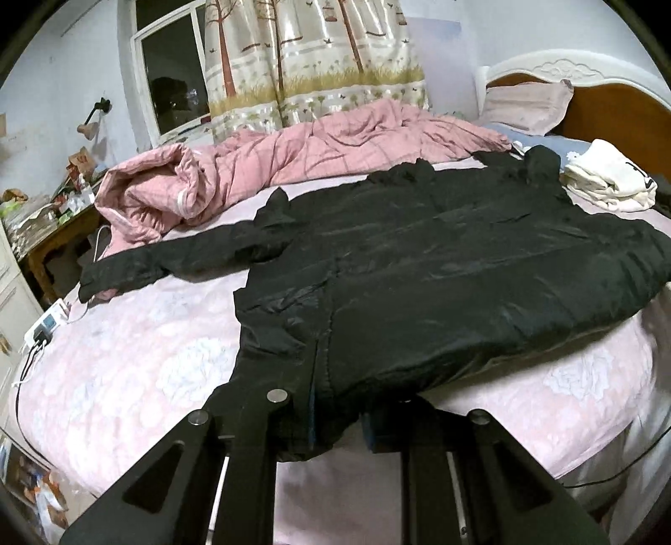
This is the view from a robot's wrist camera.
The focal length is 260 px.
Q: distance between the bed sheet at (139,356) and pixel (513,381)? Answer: 35.4cm
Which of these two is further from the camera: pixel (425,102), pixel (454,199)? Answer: Pixel (425,102)
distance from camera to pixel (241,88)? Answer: 94.5cm
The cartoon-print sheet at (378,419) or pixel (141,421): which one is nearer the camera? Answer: This image doesn't seem to have a cartoon-print sheet in it.
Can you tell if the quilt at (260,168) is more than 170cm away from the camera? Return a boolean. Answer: False
